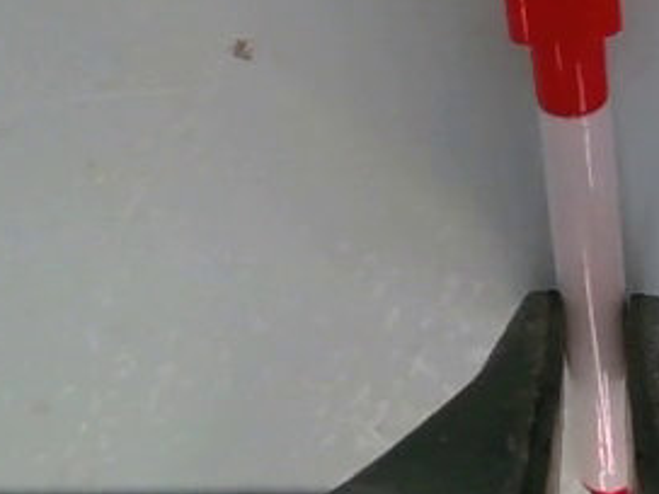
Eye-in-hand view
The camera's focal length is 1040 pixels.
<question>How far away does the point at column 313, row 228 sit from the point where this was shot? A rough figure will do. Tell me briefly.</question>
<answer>Roughly 147 mm from the viewpoint.</answer>
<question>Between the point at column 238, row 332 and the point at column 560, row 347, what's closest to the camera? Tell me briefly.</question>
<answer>Looks like the point at column 560, row 347.</answer>
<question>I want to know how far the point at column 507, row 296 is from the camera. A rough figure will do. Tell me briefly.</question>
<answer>It's roughly 150 mm from the lens.</answer>
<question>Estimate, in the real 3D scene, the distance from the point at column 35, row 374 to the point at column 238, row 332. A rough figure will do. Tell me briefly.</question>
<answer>Estimated: 31 mm.</answer>
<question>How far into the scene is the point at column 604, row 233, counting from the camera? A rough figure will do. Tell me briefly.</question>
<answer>Estimated at 136 mm.</answer>
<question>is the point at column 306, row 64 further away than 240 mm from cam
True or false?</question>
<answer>false</answer>
